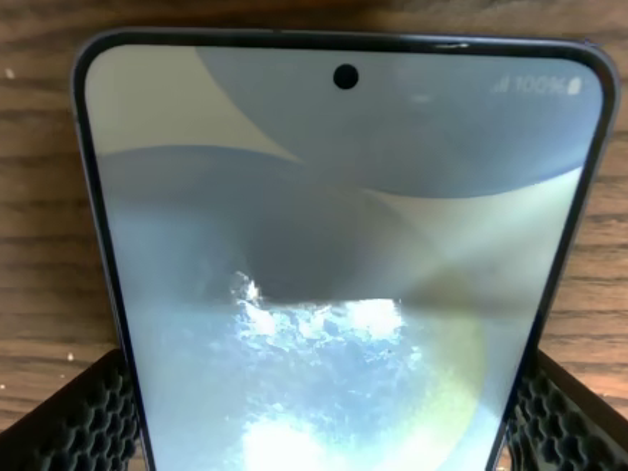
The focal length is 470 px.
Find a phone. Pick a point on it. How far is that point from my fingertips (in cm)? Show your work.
Where the fingertips would meet: at (305, 378), depth ≈ 9.5 cm
Phone: at (339, 175), depth ≈ 6.7 cm
Forward = object depth - fingertip depth = 6.7 - 9.5 = -2.8 cm
Right of the fingertips ≈ 0.5 cm
Down from the fingertips ≈ -3.9 cm
Distance = √(forward² + right² + down²) = √((-2.8)² + 0.5² + (-3.9)²) = 4.8 cm
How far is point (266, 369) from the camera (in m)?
0.084
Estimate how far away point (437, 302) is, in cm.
7.7
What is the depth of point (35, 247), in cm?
8.6
